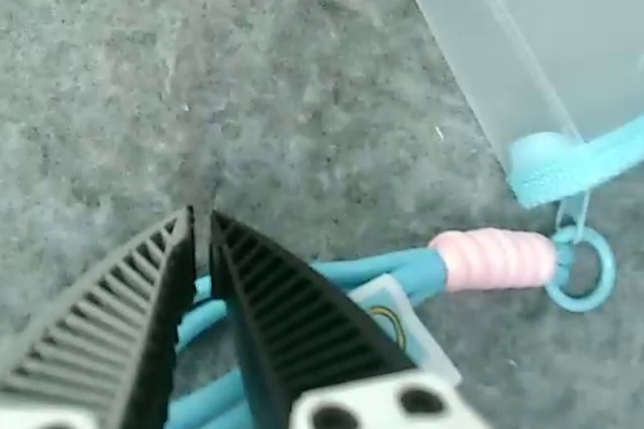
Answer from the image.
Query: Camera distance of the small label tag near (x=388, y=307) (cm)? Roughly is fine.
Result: 12 cm
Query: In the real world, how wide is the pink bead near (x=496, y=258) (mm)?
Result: 15 mm
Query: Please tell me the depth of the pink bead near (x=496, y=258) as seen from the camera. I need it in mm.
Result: 142 mm
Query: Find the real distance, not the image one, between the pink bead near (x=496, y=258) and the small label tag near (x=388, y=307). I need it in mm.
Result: 37 mm
